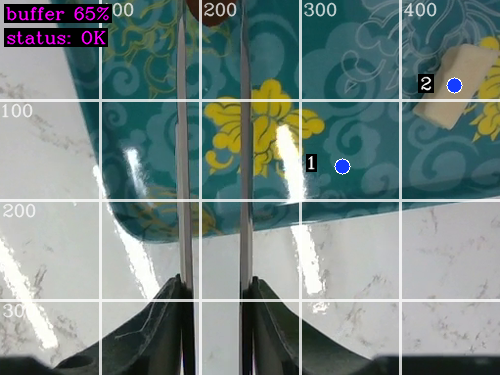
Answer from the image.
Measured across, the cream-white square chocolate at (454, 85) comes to 20 mm.
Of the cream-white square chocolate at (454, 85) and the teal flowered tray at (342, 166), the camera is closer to the cream-white square chocolate.
